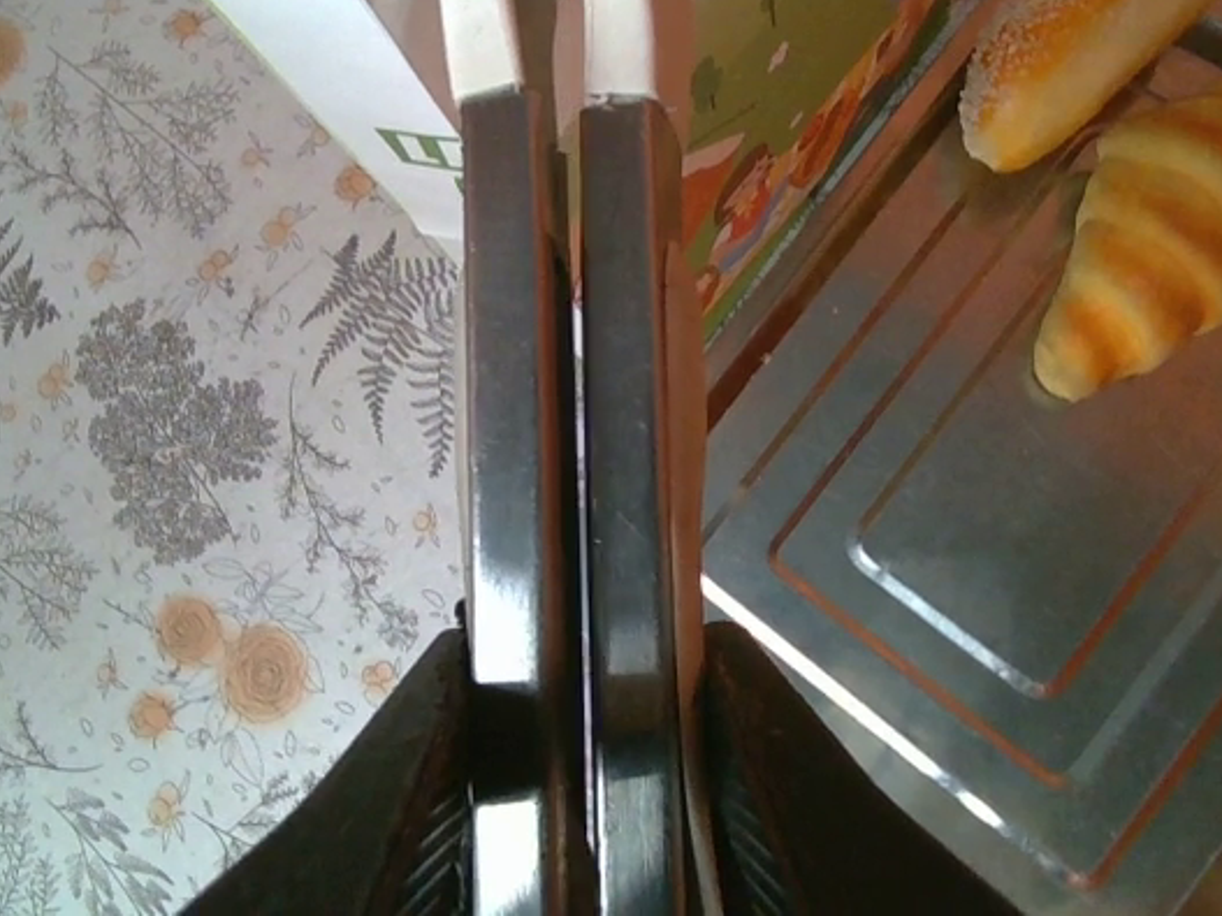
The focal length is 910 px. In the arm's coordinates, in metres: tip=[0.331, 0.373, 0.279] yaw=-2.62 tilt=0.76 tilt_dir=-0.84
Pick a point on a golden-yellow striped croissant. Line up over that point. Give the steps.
Golden-yellow striped croissant: pixel (1193, 221)
Going straight down, the gripper lands at: (588, 670)
Gap right in the picture ≈ 0.168 m
Gap up in the picture ≈ 0.130 m
Picture right, in the arm's axes = (cos(yaw), sin(yaw)) = (cos(-2.62), sin(-2.62)) = (-0.867, -0.498)
Picture up, in the arm's axes = (-sin(yaw), cos(yaw)) = (0.498, -0.867)
Move = gap right * picture right + gap up * picture up = 0.168 * (-0.867, -0.498) + 0.130 * (0.498, -0.867) = (-0.081, -0.196) m
New position = tip + move = (0.331, 0.373) + (-0.081, -0.196) = (0.250, 0.177) m
Distance to move = sqrt((-0.081)^2 + (-0.196)^2) = 0.212 m
Lined up already (within 0.02 m)? 0.212 >= 0.02, so no
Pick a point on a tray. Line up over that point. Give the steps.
Tray: pixel (1046, 592)
Going straight down, the gripper lands at: (588, 670)
Gap right in the picture ≈ 0.121 m
Gap up in the picture ≈ 0.011 m
Picture right, in the arm's axes = (cos(yaw), sin(yaw)) = (cos(-2.62), sin(-2.62)) = (-0.867, -0.498)
Picture up, in the arm's axes = (-sin(yaw), cos(yaw)) = (0.498, -0.867)
Move = gap right * picture right + gap up * picture up = 0.121 * (-0.867, -0.498) + 0.011 * (0.498, -0.867) = (-0.099, -0.070) m
New position = tip + move = (0.331, 0.373) + (-0.099, -0.070) = (0.232, 0.303) m
Distance to move = sqrt((-0.099)^2 + (-0.070)^2) = 0.121 m
Lined up already (within 0.02 m)? 0.121 >= 0.02, so no
